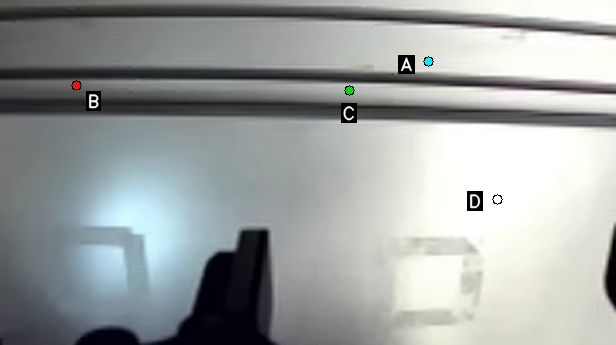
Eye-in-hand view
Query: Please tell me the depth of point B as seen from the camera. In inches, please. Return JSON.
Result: {"estimate_in": 21.3}
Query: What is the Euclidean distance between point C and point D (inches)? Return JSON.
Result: {"estimate_in": 6.2}
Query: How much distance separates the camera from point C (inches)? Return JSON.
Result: {"estimate_in": 21.5}
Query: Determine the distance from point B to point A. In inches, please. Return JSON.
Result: {"estimate_in": 11.0}
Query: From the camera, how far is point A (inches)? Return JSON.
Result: {"estimate_in": 21.1}
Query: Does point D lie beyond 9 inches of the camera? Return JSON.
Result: {"estimate": true}
